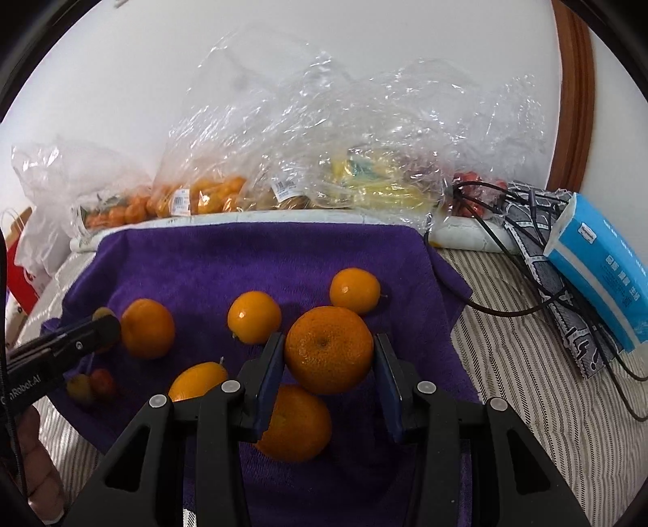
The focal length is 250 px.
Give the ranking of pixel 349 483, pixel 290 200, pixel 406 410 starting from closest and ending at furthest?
pixel 406 410
pixel 349 483
pixel 290 200

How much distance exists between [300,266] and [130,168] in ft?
1.21

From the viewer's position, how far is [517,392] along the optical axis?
0.388 feet

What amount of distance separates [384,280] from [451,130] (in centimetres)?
18.3

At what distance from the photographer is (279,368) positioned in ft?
0.33

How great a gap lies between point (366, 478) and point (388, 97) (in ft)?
1.03

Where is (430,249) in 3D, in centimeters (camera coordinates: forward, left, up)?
(19.5, -8.4, 2.2)

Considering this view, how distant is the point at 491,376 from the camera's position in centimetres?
13.2

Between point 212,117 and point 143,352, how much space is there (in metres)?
0.29

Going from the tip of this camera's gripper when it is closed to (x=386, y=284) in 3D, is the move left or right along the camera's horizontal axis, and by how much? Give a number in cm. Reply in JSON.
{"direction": "right", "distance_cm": 4.0}

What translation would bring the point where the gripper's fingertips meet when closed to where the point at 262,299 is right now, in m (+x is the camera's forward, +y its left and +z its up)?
(0.019, 0.042, 0.022)

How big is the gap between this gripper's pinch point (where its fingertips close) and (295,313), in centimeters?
5.3

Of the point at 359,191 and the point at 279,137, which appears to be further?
the point at 279,137

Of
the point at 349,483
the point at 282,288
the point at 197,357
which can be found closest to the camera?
the point at 349,483

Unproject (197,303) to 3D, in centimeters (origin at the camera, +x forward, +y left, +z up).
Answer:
(18.5, 10.9, -2.3)

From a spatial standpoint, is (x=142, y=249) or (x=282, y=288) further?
(x=142, y=249)

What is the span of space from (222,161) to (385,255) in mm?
250

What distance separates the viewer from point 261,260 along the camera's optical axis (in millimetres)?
212

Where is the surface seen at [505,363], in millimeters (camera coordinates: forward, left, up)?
(136, -123, -61)

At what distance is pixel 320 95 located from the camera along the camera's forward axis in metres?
0.24

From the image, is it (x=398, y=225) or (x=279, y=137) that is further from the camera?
(x=279, y=137)

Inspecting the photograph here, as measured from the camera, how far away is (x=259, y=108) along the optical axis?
259 mm

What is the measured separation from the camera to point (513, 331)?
155 mm

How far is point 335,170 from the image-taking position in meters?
0.24

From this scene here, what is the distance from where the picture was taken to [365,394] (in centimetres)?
12.4

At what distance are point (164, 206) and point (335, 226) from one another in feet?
0.91

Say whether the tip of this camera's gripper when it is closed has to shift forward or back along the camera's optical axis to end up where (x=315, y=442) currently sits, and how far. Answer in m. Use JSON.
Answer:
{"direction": "back", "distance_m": 0.037}
